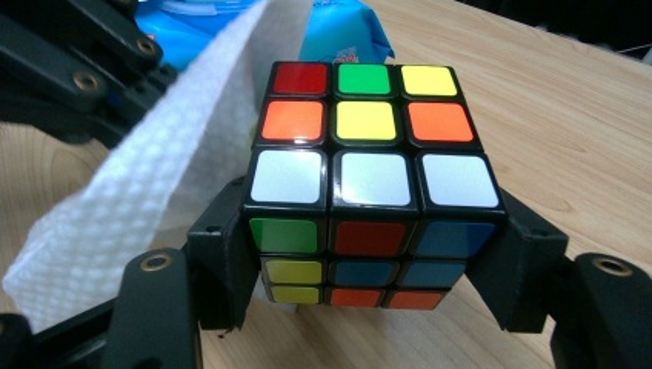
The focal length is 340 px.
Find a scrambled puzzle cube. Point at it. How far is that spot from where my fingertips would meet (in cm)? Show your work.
Where the fingertips would meet: pixel (351, 203), depth ≈ 11.2 cm
Scrambled puzzle cube: pixel (374, 208), depth ≈ 7.0 cm
Forward = object depth − fingertip depth = 7.0 − 11.2 = -4.2 cm
Right of the fingertips ≈ 0.1 cm
Down from the fingertips ≈ -0.2 cm
Distance = √(forward² + right² + down²) = √((-4.2)² + 0.1² + (-0.2)²) = 4.2 cm
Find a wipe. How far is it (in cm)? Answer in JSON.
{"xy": [182, 154], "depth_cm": 8.8}
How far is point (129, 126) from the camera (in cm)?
8.9
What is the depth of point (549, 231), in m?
0.067
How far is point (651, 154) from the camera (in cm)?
23.5
